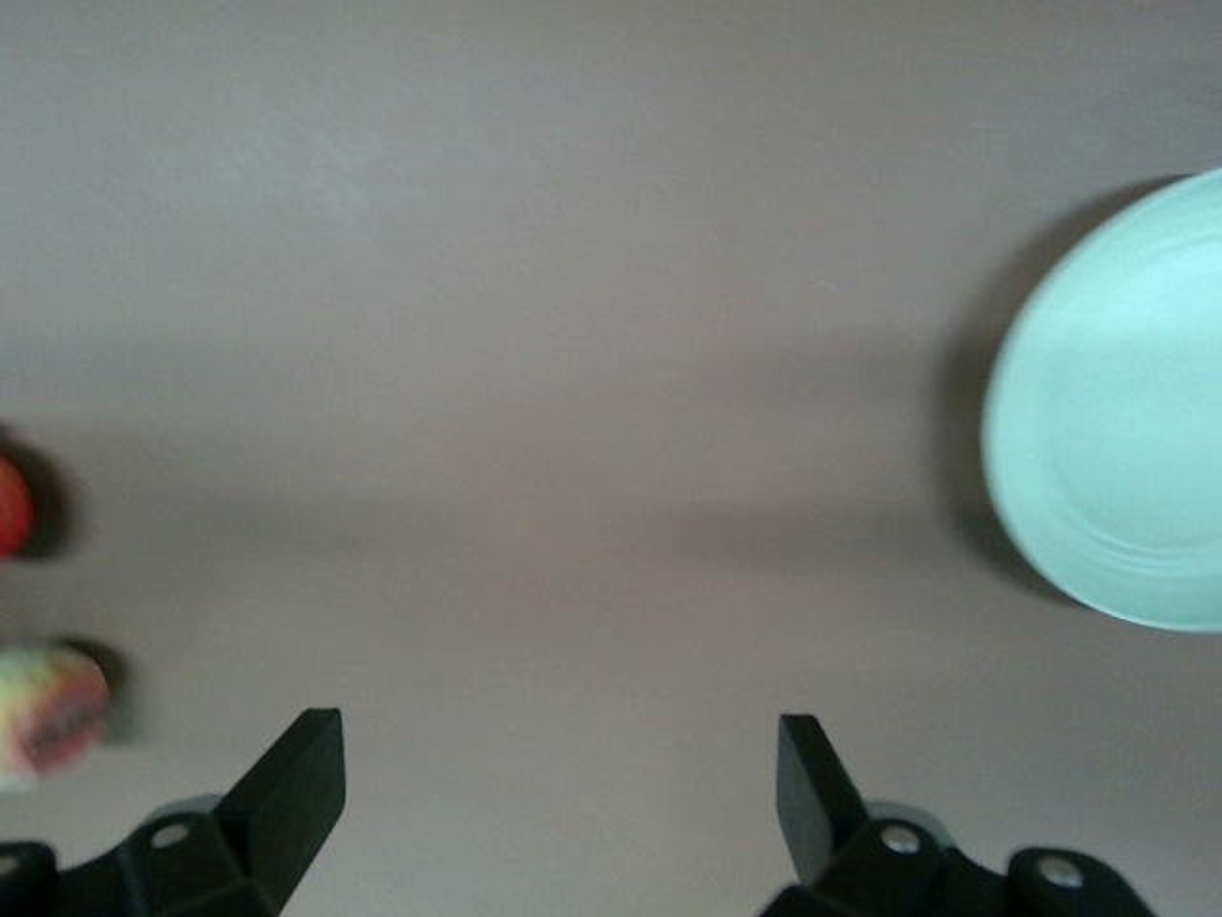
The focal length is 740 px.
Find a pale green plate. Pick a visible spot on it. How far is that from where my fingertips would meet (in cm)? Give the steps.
Where the fingertips would meet: pixel (567, 730), depth ~ 16.4 cm
Pale green plate: pixel (1100, 447), depth ~ 36.3 cm
Forward = object depth - fingertip depth = 36.3 - 16.4 = 19.9 cm
Right of the fingertips ~ 25.1 cm
Down from the fingertips ~ -6.6 cm
Distance = sqrt(forward**2 + right**2 + down**2) = sqrt(19.9**2 + 25.1**2 + (-6.6)**2) = 32.7 cm
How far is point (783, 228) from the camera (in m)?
0.359
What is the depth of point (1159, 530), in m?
0.370
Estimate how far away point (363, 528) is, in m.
0.424
